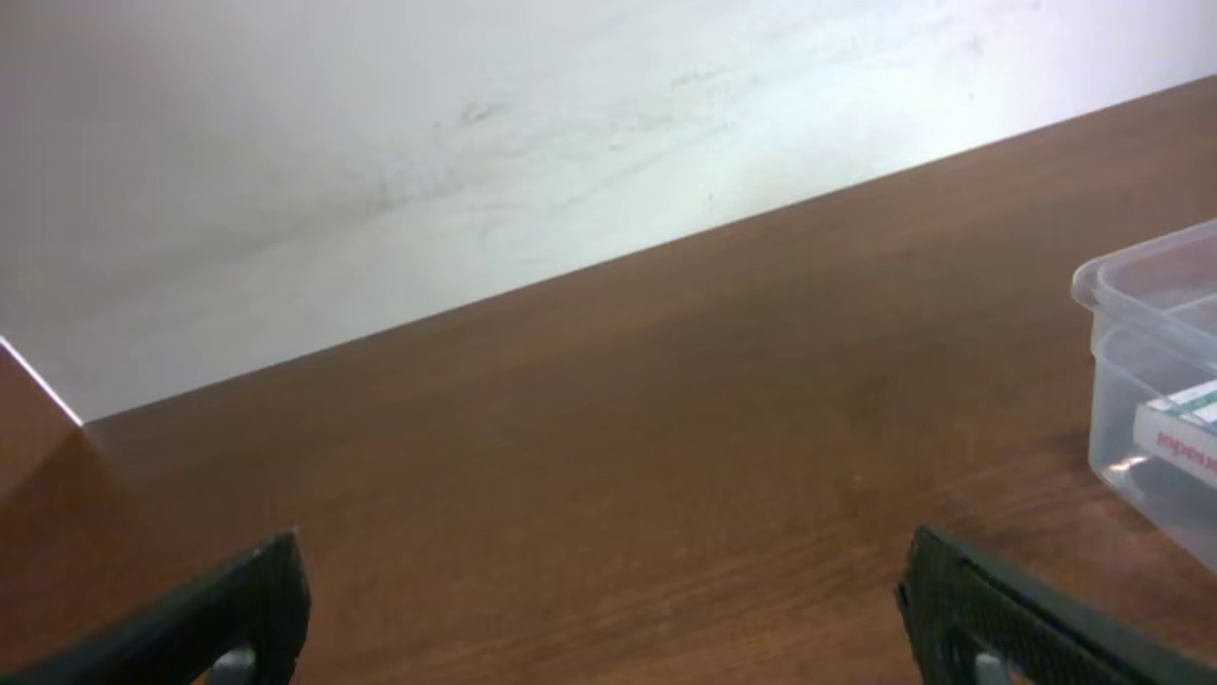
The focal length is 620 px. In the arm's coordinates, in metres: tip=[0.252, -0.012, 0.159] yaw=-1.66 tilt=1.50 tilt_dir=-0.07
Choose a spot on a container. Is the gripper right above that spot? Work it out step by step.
Container: pixel (1147, 465)
Going straight down, the gripper lands: below the picture
Error right in the picture ≈ 0.185 m
Error up in the picture ≈ 0.121 m
Picture right, in the arm's axes = (cos(yaw), sin(yaw)) = (cos(-1.66), sin(-1.66)) = (-0.089, -0.996)
Picture up, in the arm's axes = (-sin(yaw), cos(yaw)) = (0.996, -0.089)
Move = error right × picture right + error up × picture up = 0.185 × (-0.089, -0.996) + 0.121 × (0.996, -0.089) = (0.104, -0.195) m
New position = tip + move = (0.252, -0.012) + (0.104, -0.195) = (0.356, -0.207) m
Length of the move = √(0.104² + (-0.195)²) = 0.221 m
Lined up (within 0.02 m)? 0.221 ≥ 0.02, so no
